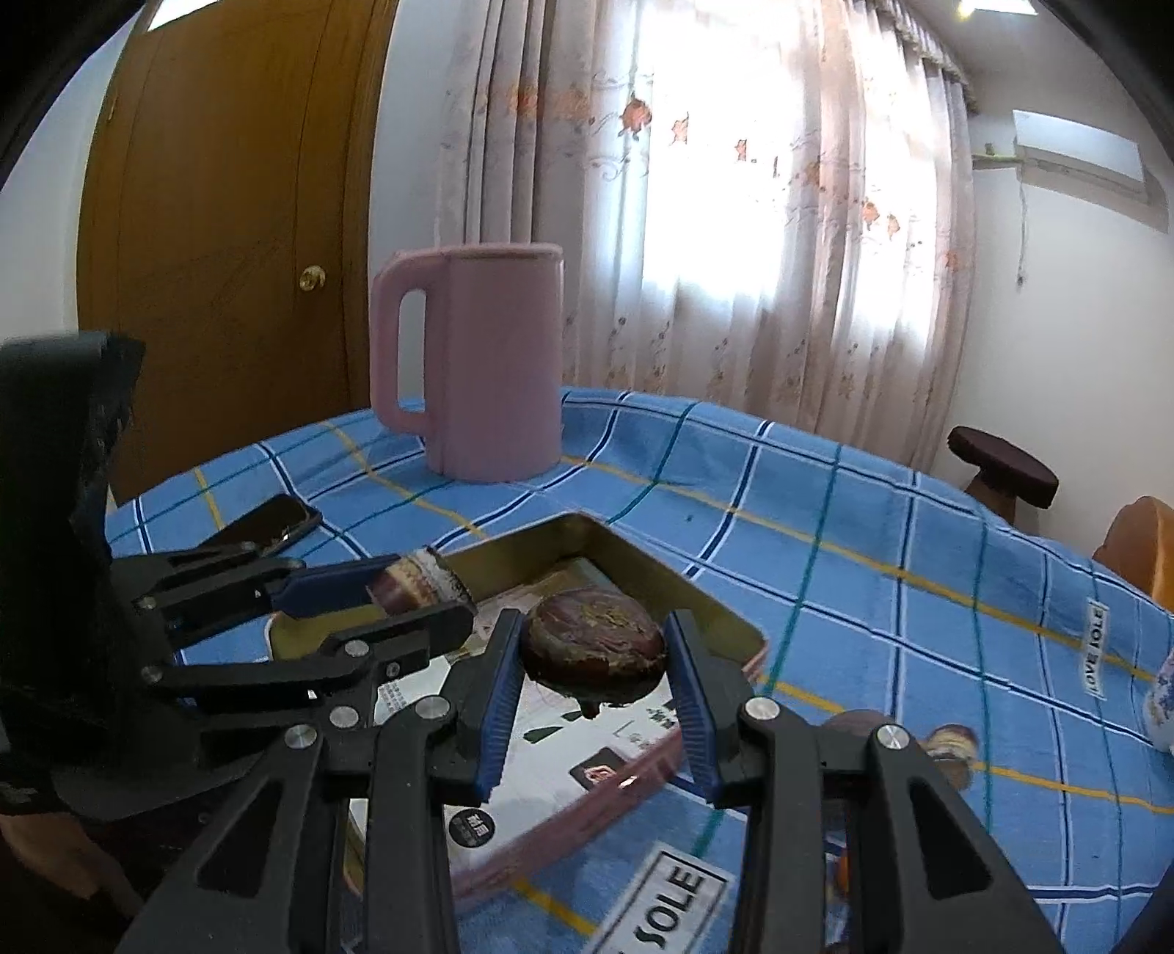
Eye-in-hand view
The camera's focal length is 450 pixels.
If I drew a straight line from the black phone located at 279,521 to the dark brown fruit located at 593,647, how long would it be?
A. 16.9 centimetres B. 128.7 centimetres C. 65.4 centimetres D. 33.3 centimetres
D
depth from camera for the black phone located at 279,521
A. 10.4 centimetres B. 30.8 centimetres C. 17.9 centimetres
B
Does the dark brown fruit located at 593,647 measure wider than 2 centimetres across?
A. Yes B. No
A
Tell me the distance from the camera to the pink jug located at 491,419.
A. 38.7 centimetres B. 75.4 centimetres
A
